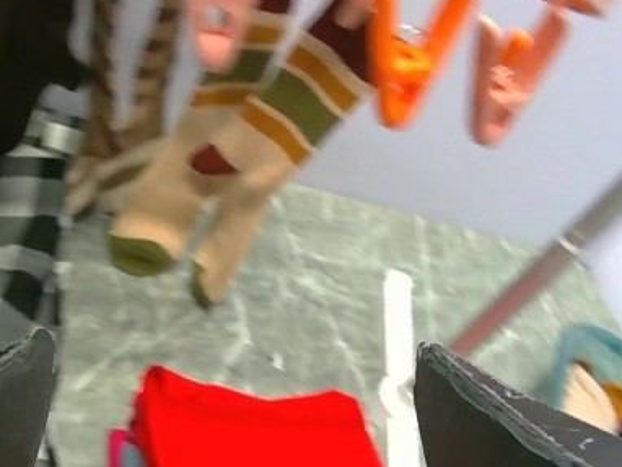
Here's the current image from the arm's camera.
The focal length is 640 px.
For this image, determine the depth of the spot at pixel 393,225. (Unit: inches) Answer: 35 in or so.
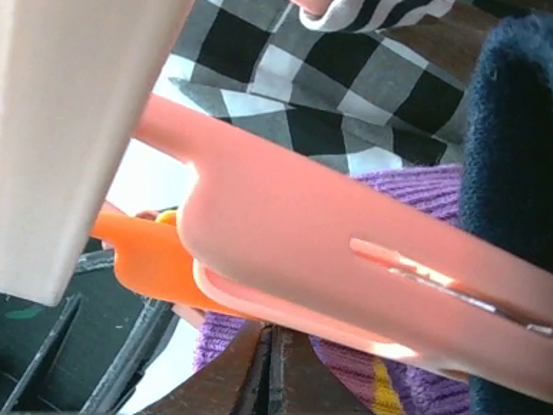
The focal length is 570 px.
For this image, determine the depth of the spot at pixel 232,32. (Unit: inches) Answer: 15 in or so.
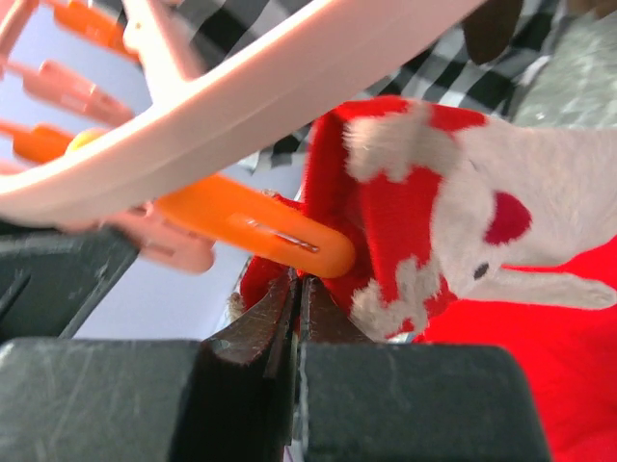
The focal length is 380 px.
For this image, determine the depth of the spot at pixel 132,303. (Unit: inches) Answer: 27 in or so.
